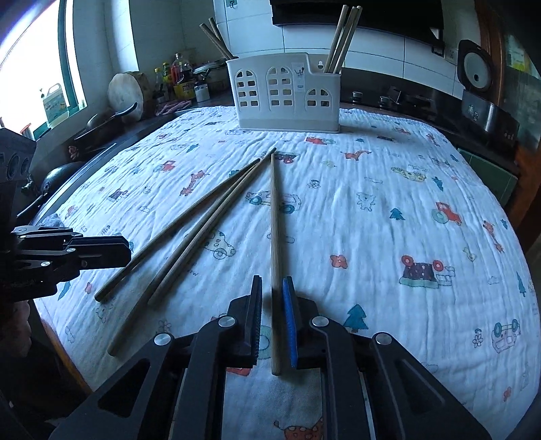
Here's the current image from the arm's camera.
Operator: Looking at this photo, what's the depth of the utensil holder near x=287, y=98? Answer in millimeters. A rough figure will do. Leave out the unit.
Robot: 295
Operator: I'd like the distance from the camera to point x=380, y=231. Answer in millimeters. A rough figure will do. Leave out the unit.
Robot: 158
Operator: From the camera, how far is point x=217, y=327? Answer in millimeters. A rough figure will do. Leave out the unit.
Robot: 74
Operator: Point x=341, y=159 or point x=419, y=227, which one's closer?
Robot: point x=419, y=227
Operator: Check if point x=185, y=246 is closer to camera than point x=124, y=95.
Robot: Yep
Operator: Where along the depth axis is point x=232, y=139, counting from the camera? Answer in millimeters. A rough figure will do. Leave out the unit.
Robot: 331
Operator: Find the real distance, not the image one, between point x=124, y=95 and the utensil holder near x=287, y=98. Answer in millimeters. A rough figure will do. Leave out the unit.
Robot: 942
